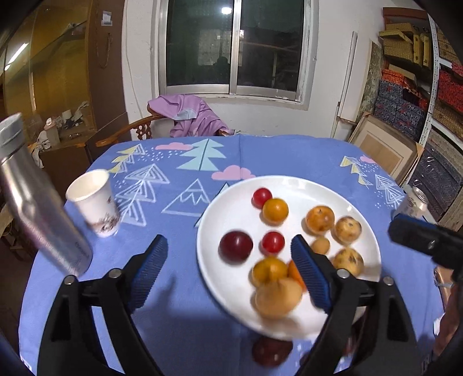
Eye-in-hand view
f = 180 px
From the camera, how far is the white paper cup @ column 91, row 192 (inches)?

8.4

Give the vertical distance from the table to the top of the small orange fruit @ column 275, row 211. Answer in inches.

1.6

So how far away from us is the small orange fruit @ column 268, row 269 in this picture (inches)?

6.3

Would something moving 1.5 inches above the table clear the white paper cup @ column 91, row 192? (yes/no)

no

